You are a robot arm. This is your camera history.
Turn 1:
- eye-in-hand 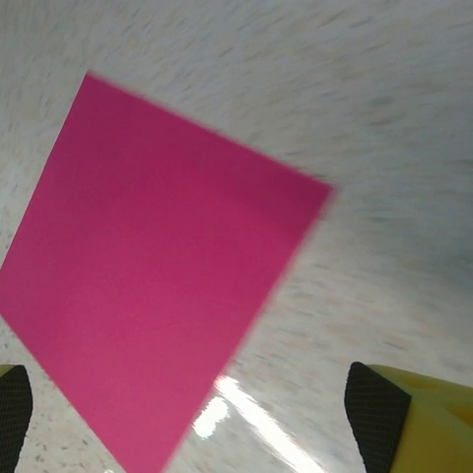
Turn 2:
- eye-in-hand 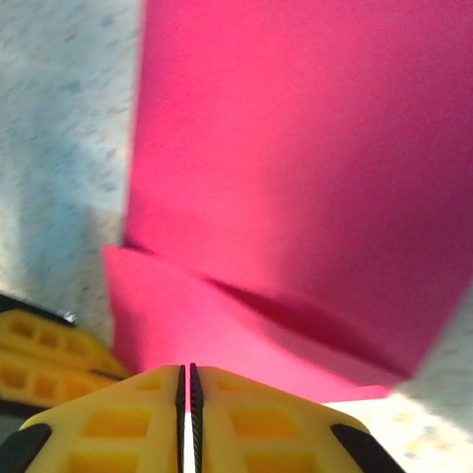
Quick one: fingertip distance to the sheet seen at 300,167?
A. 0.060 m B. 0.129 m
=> A
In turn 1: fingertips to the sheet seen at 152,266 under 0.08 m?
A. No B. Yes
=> A
